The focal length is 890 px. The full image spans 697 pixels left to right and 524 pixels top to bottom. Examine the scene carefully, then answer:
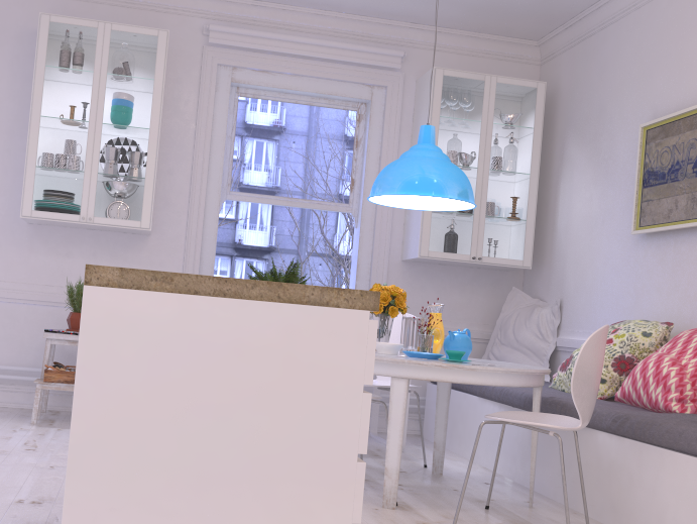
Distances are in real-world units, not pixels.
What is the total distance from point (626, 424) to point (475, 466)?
1536mm

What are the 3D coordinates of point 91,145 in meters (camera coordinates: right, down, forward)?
(-1.64, -0.74, 5.64)

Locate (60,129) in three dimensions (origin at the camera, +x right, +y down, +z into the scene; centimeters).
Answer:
(-183, -84, 560)

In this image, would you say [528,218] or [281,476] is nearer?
[281,476]

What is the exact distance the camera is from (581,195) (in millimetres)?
5980

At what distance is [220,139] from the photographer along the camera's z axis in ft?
20.6

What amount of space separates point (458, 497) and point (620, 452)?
0.78 meters

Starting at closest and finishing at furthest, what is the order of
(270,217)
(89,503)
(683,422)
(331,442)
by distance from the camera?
(89,503) → (331,442) → (683,422) → (270,217)

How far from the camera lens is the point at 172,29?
619 centimetres

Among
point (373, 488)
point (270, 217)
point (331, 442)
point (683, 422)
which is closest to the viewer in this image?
point (331, 442)

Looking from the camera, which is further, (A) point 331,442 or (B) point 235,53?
(B) point 235,53

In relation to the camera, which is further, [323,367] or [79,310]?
[79,310]

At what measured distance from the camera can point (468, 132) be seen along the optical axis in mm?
6237

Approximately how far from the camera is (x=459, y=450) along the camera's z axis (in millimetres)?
5564

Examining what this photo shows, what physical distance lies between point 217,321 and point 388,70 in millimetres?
4875

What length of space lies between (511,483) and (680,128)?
206 centimetres

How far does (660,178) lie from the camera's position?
499cm

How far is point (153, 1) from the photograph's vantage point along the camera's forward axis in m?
6.16

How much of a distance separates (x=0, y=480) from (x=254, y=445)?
2.05 metres

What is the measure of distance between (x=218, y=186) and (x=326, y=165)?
83 centimetres

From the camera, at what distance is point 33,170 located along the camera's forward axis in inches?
218

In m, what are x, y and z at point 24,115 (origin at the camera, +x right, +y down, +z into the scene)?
(-2.18, -0.99, 5.93)

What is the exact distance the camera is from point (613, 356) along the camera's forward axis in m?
4.66
